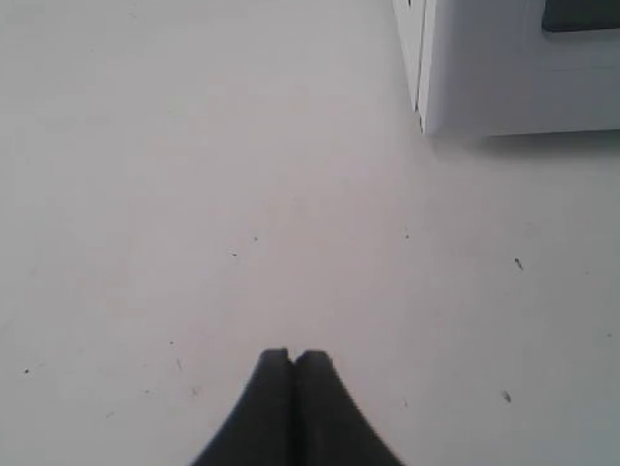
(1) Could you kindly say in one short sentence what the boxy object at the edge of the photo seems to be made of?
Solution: It seems to be made of smooth plastic or painted metal.
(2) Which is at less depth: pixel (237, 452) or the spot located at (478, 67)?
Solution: pixel (237, 452)
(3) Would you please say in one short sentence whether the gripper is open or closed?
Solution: The gripper looks closed, with its two fingers together.
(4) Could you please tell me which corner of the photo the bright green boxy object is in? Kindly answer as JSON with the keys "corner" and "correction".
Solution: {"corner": "top right", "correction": "The boxy object is grey, not bright green."}
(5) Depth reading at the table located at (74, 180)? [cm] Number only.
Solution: 38.5
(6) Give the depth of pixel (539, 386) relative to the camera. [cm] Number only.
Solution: 26.4
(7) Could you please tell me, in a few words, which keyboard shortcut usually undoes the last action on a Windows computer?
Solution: Ctrl + Z
